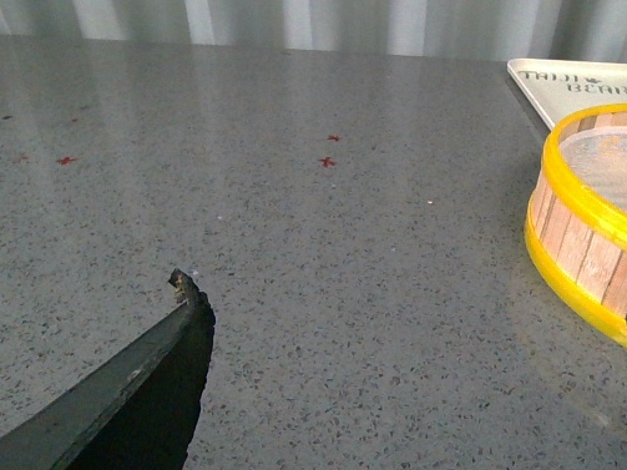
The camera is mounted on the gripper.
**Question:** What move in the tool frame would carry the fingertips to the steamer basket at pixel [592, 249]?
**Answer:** right by 0.103 metres; down by 0.075 metres; forward by 0.129 metres

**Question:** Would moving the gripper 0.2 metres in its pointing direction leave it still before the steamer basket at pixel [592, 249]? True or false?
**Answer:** false

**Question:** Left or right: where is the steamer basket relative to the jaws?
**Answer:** right

